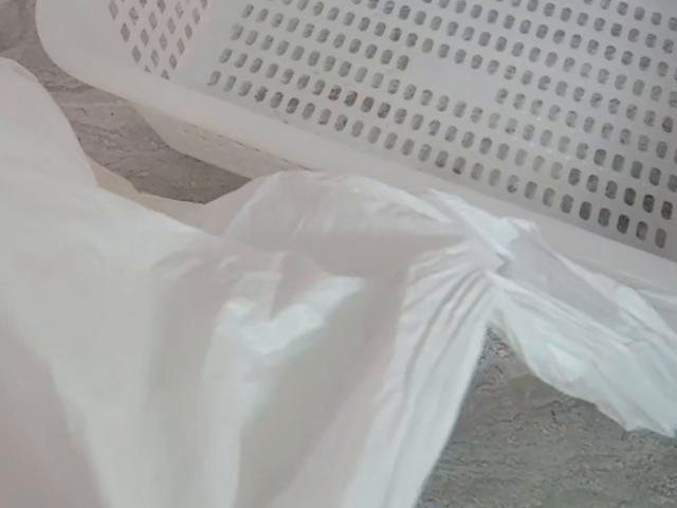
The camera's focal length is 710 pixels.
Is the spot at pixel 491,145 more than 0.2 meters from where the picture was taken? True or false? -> true
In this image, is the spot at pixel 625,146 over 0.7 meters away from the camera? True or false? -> false
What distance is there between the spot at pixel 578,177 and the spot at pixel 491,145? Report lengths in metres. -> 0.047
